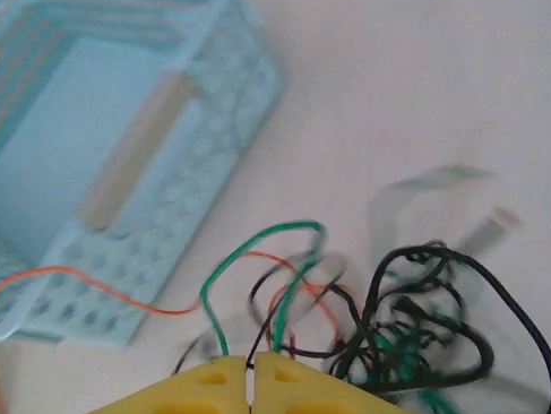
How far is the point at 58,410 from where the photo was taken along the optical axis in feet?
0.83

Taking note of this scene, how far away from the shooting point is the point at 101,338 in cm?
23.0

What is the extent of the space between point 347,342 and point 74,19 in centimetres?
37.6

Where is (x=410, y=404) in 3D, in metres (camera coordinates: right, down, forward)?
(0.053, 0.078, 0.176)

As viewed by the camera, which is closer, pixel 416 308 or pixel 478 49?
pixel 416 308

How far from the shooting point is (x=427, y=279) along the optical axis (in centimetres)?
19.3

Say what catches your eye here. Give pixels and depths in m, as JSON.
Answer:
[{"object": "blue basket", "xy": [78, 140], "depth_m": 0.352}]

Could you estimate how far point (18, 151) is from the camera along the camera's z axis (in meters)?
0.39

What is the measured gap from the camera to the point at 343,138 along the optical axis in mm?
243

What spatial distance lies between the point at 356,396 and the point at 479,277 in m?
0.13

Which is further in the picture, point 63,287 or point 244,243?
point 244,243

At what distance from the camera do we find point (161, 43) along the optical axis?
0.34 metres

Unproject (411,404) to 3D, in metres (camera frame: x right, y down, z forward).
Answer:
(0.053, 0.078, 0.176)

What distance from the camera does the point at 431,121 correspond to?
22.4cm

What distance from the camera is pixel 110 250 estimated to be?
0.20 meters

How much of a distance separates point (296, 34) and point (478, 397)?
23.0cm

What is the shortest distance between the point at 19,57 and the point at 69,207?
173 mm

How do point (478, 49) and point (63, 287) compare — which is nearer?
point (63, 287)
